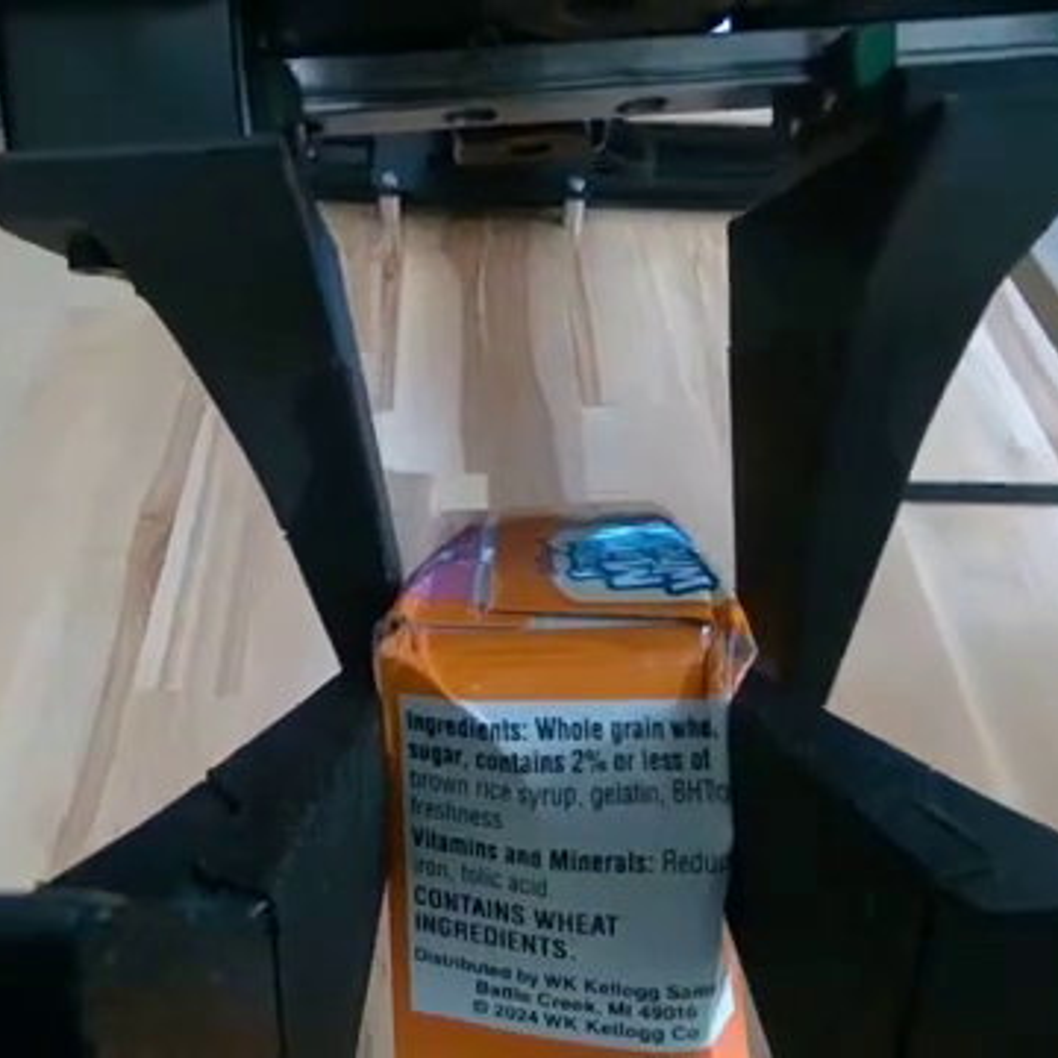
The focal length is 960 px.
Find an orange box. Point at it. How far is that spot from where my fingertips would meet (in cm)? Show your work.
Where the fingertips would meet: at (552, 691), depth: about 10.9 cm
Orange box: at (568, 645), depth: about 9.1 cm
Ahead = object depth - fingertip depth = 9.1 - 10.9 = -1.8 cm
Right of the fingertips: about 0.0 cm
Down from the fingertips: about -0.7 cm
Straight-line distance = sqrt(ahead^2 + right^2 + down^2) = sqrt((-1.8)^2 + 0.0^2 + (-0.7)^2) = 1.9 cm
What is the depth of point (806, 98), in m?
0.111
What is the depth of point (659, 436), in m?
0.446
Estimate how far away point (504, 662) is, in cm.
9.1
